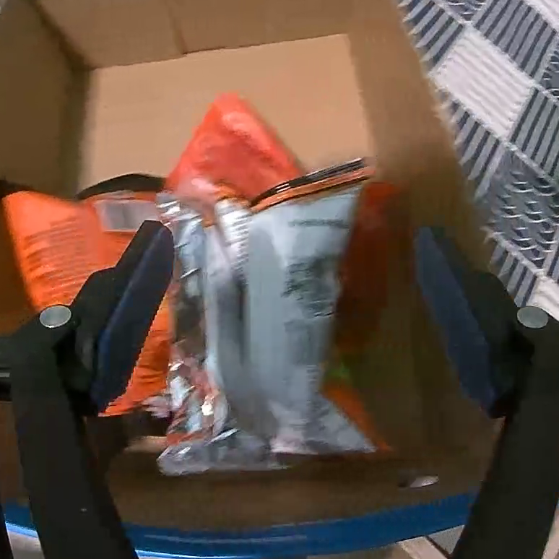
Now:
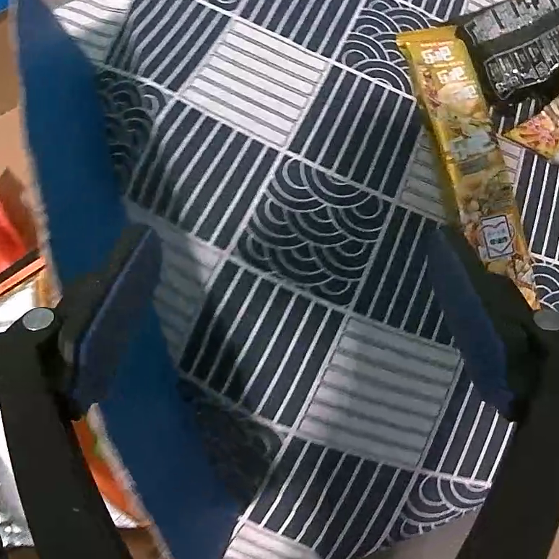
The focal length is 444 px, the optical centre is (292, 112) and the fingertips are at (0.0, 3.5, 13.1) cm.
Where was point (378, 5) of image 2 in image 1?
out of view
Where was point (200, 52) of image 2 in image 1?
[444, 47]
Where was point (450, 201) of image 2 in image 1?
out of view
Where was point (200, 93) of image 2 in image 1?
[446, 80]
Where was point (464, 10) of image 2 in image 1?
out of view
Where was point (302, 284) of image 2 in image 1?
[516, 246]
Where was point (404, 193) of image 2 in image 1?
out of view
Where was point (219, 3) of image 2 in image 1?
[458, 12]
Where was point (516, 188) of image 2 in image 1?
out of view
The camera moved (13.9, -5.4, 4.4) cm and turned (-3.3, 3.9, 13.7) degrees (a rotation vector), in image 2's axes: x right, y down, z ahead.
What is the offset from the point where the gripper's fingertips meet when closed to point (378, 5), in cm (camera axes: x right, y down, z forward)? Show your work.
In image 1: out of view, so can't triangulate
Estimated depth ≈ 31.7 cm
Right of the camera ≈ 6.3 cm
Down from the camera ≈ -7.9 cm
From the fingertips = (right, down, depth) - fingertips = (6.3, -7.9, 31.7) - (0.0, 3.5, 13.1) = (6.3, -11.4, 18.6) cm
Is that point where the fingertips would close? no
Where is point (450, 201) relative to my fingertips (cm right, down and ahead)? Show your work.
In image 1: out of view, so can't triangulate
Estimated depth ≈ 23.8 cm
Right of the camera ≈ 9.0 cm
Down from the camera ≈ 5.0 cm
From the fingertips = (right, down, depth) - fingertips = (9.0, 5.0, 23.8) - (0.0, 3.5, 13.1) = (9.0, 1.5, 10.7) cm
Is that point where the fingertips would close? no
